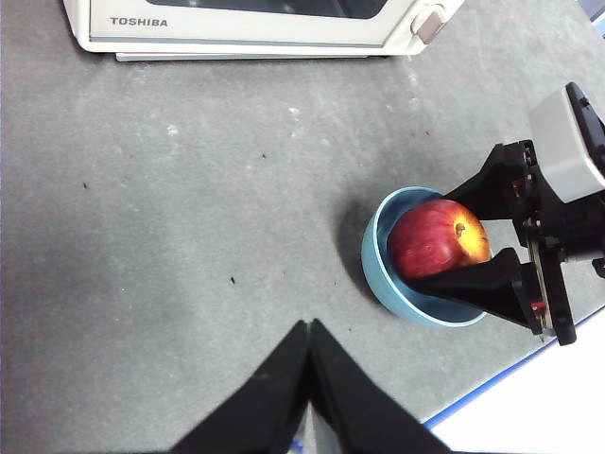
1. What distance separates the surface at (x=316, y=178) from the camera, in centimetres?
40.5 centimeters.
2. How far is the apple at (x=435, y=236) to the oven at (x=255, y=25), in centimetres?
23.5 centimeters.
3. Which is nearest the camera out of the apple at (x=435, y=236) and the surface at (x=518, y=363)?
The apple at (x=435, y=236).
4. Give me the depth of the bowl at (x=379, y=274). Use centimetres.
33.6 centimeters.
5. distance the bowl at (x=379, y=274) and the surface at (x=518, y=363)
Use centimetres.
18.9 centimeters.
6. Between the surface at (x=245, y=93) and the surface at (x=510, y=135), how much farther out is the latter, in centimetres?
16.7 centimeters.
